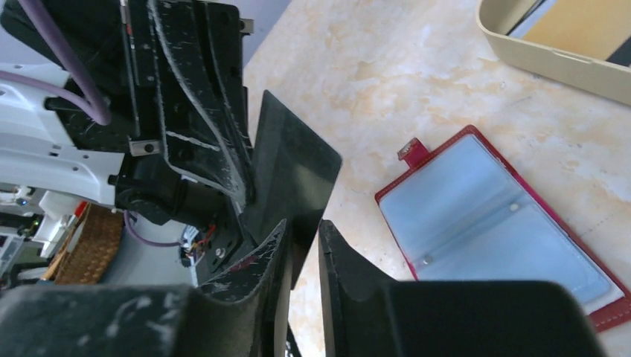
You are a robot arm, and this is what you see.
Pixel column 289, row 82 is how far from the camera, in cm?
About 50.1 cm.

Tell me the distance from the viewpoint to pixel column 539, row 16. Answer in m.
About 0.237 m.

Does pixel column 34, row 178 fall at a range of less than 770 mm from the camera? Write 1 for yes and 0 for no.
1

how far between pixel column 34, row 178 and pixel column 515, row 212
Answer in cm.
About 46.5 cm.

